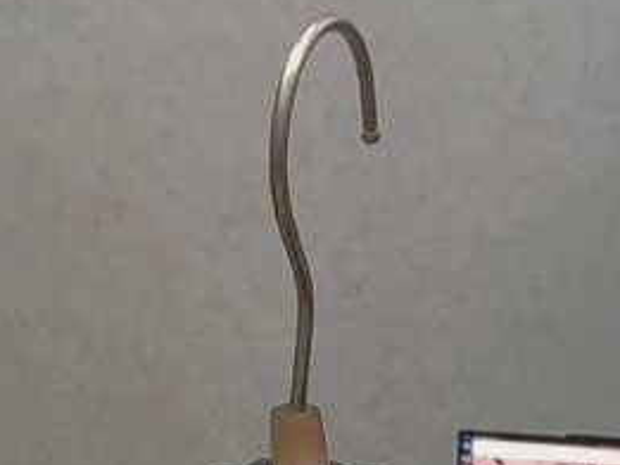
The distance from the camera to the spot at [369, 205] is 1.293 m.
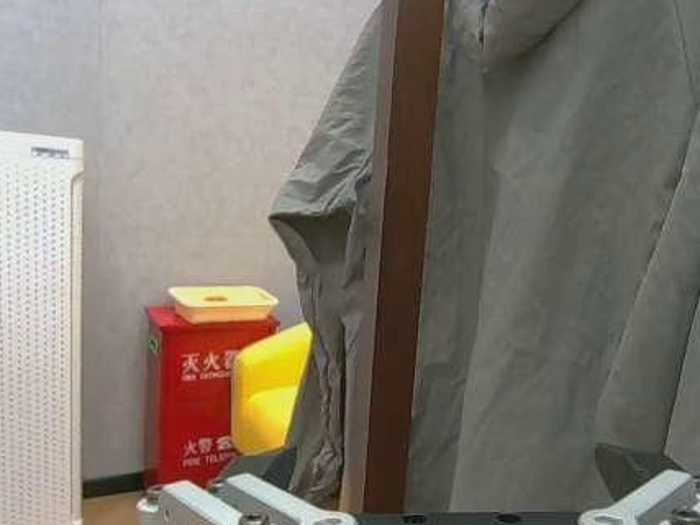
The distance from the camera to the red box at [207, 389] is 1.759 m.
